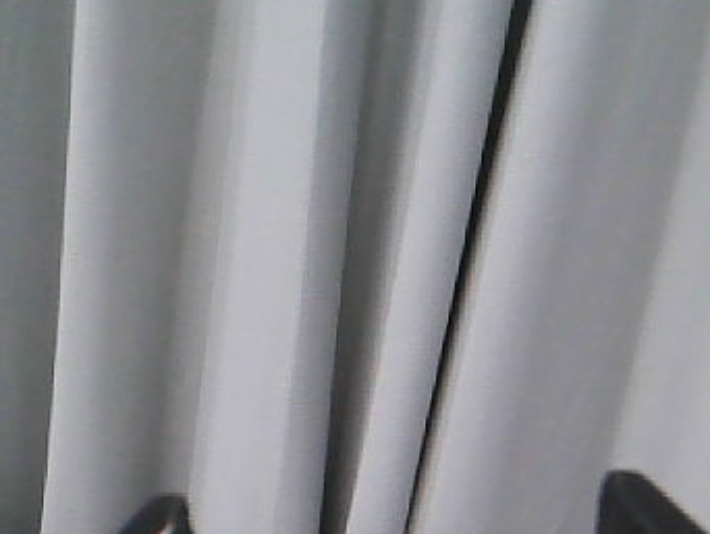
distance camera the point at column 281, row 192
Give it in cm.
61.4cm
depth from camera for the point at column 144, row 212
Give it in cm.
65.7cm
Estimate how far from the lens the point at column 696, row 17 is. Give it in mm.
608mm
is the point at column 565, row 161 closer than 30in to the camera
Yes
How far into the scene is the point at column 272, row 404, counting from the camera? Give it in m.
0.639m
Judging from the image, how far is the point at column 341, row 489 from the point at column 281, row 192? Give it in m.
0.201m
